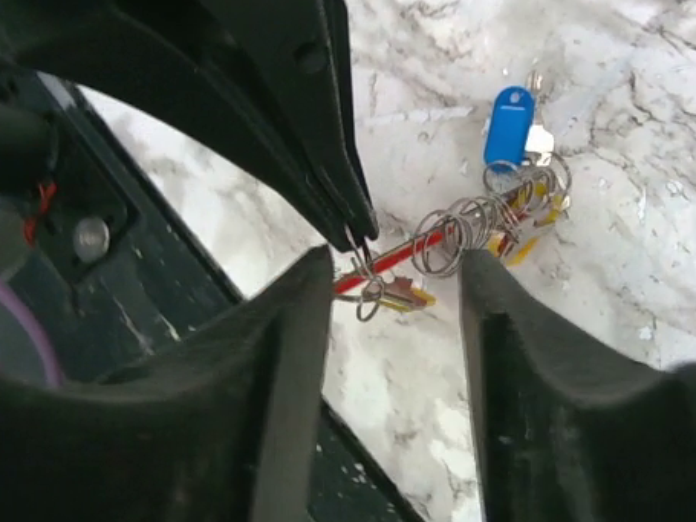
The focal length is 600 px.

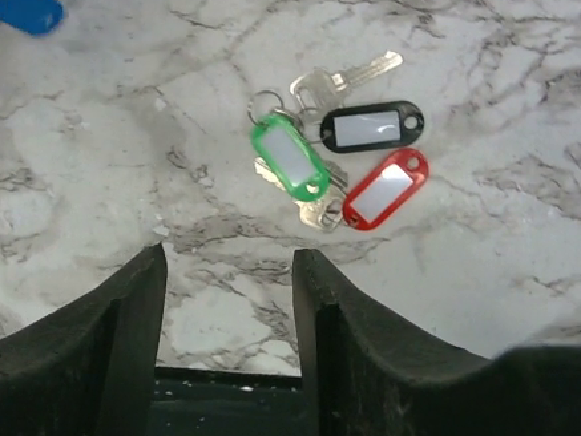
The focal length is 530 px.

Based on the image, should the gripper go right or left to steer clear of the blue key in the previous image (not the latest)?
left

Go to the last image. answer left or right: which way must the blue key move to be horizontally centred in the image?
right

